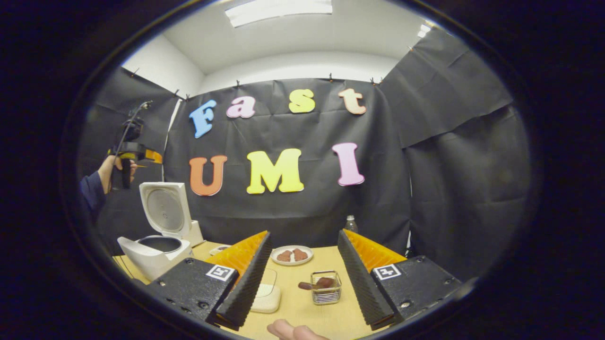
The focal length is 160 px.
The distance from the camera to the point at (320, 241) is 0.833 m.
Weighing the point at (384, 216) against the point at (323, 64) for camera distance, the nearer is the point at (384, 216).
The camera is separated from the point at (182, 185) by 0.397 m.
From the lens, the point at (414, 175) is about 0.780 m away.
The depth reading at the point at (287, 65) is 1.162 m.
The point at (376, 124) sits 0.933 m from the camera.
